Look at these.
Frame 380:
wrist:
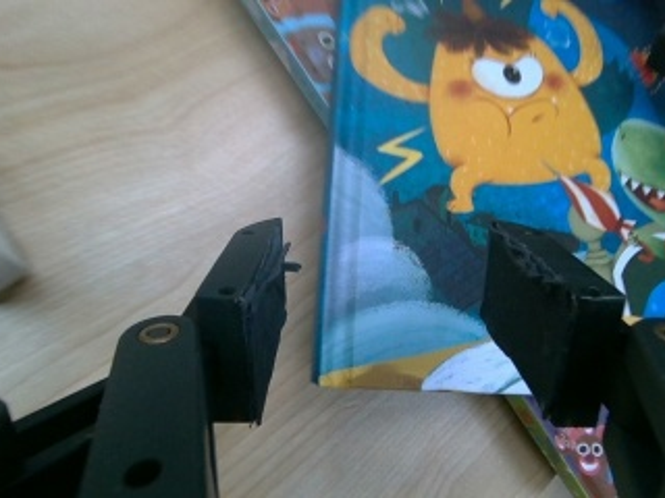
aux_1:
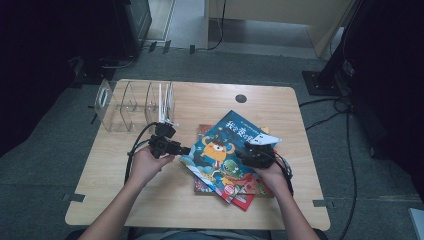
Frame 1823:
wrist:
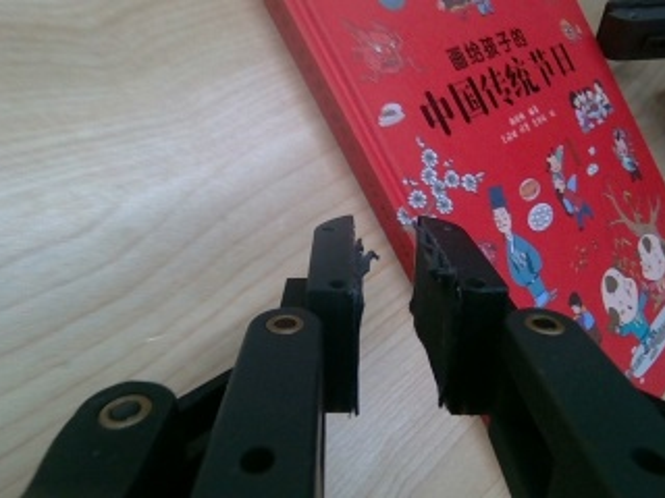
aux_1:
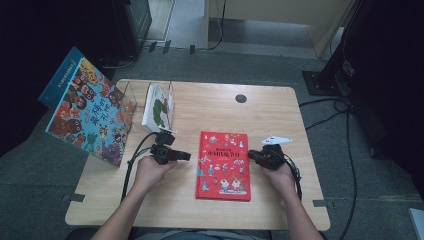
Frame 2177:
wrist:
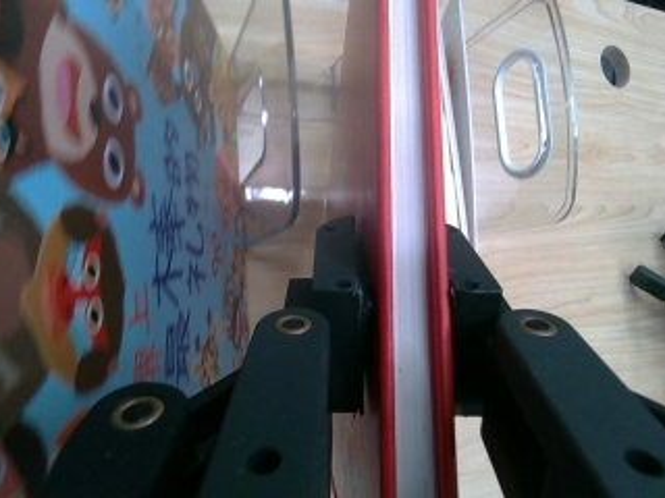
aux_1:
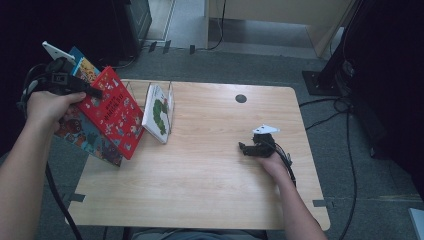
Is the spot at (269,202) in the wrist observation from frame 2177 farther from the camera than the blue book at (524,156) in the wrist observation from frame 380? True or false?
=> true
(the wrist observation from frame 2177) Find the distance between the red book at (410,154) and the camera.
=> 0.085 meters
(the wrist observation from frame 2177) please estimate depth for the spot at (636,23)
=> 0.529 meters
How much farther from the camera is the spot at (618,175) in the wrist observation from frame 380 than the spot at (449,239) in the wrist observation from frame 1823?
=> 0.095 meters
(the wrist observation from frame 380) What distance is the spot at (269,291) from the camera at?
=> 0.087 meters
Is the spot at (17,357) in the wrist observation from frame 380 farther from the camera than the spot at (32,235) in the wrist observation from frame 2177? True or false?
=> true
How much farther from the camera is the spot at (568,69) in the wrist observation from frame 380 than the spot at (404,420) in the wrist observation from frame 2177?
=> 0.115 meters
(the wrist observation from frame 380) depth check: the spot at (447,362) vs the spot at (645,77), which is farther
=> the spot at (645,77)
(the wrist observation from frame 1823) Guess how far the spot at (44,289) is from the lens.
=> 0.109 meters
